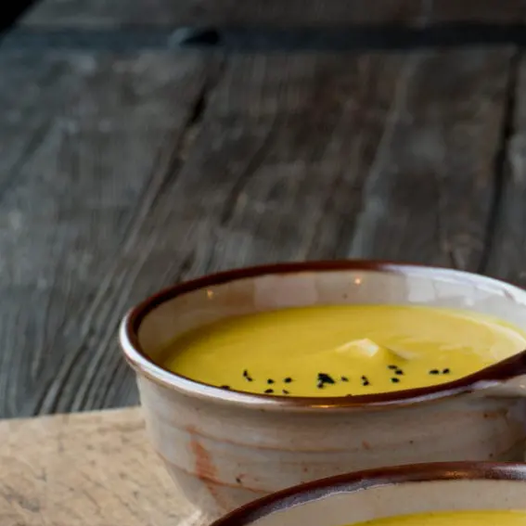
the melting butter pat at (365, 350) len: 1.9 centimetres
